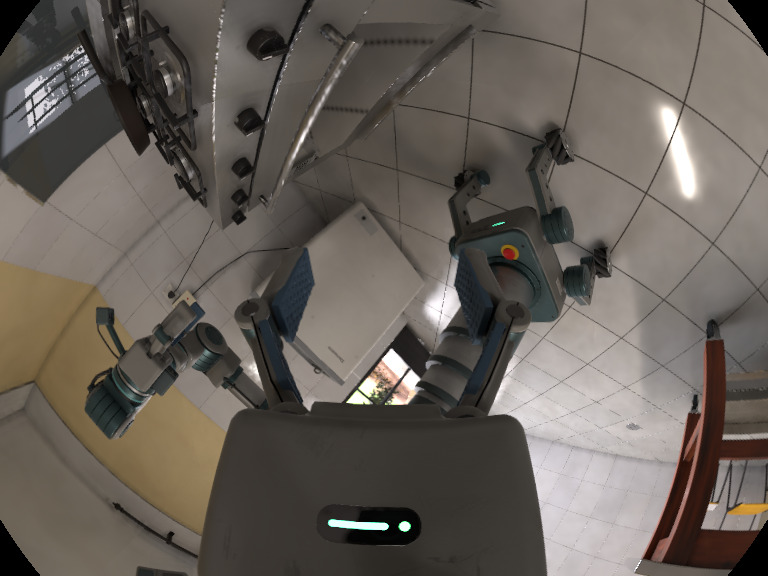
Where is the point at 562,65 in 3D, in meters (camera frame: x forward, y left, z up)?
(0.449, -0.496, 0.619)

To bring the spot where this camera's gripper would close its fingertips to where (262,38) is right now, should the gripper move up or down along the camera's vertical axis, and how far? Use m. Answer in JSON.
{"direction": "up", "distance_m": 0.240}

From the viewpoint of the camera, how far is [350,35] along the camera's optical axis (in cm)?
21.0

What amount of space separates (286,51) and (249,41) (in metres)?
0.043

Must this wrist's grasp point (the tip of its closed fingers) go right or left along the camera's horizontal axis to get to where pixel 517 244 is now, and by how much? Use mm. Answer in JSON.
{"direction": "right", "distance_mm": 317}

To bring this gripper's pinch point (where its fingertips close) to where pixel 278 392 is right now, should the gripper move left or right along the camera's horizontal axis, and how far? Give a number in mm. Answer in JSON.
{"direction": "left", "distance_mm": 33}

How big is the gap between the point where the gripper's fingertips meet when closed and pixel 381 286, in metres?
1.331

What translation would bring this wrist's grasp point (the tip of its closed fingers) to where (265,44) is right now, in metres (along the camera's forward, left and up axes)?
(0.036, 0.118, 0.235)

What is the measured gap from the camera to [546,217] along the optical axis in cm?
55.5

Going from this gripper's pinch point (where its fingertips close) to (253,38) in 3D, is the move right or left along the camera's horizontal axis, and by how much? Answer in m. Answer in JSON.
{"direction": "left", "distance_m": 0.131}

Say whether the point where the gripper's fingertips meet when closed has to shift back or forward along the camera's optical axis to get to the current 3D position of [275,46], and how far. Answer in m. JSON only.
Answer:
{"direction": "forward", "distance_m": 0.047}

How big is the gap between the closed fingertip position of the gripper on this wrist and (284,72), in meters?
0.335

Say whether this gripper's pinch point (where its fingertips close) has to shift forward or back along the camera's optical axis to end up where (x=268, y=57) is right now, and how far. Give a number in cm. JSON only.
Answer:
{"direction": "forward", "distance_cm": 4.8}

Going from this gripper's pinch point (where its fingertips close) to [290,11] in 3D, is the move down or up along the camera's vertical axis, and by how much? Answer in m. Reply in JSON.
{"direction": "up", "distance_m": 0.279}

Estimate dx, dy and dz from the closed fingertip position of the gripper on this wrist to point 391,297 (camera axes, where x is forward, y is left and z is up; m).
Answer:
(1.358, -0.042, -0.060)

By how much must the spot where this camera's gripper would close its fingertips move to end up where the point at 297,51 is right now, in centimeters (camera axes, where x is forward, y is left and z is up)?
(9.8, 10.8, 29.0)

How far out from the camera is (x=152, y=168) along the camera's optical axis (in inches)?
34.85

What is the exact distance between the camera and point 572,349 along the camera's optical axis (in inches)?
47.13

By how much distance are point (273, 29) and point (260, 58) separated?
38 millimetres

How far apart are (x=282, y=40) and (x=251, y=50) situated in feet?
0.111
